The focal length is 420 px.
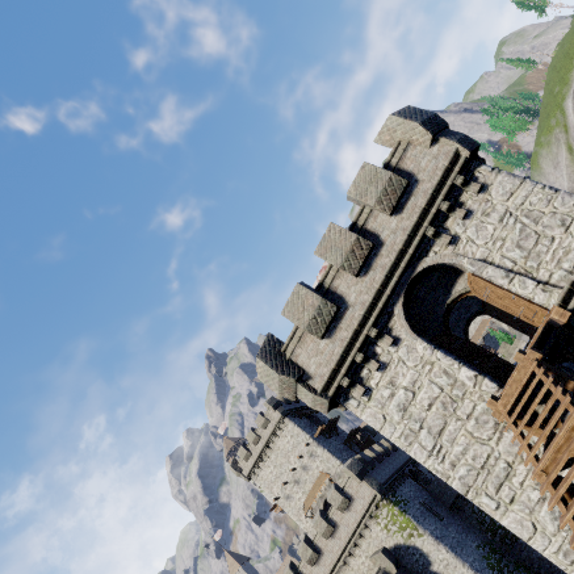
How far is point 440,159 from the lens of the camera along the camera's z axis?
1420 cm

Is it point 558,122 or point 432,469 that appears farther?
point 558,122

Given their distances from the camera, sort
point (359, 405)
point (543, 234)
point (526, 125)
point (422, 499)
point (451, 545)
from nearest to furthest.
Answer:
point (543, 234)
point (359, 405)
point (451, 545)
point (422, 499)
point (526, 125)

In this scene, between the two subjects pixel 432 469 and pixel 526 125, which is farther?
pixel 526 125

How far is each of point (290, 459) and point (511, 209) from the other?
1959 inches

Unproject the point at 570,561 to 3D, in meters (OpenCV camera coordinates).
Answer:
(7.74, 7.38, 11.49)

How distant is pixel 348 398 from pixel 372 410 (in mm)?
923

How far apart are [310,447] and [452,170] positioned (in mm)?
47696

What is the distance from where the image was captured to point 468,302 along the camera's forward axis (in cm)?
2135

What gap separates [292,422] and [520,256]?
1890 inches

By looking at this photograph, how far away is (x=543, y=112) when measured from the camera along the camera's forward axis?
68501 millimetres

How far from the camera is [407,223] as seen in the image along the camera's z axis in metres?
14.4

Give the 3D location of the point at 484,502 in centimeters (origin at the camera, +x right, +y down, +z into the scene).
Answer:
(596, 639, 1268)

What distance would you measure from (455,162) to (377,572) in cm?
3621

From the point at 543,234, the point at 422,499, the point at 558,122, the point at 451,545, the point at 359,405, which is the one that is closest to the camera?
the point at 543,234

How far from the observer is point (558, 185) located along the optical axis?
66.0m

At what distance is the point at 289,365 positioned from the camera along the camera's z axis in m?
15.6

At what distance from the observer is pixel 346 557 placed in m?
40.4

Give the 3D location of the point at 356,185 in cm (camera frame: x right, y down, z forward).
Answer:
(262, -372, 1502)

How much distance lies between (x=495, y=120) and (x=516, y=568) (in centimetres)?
7119

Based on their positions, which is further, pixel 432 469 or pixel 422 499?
pixel 422 499

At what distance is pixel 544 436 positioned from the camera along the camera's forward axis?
8.60 m

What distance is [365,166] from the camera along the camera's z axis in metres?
15.0
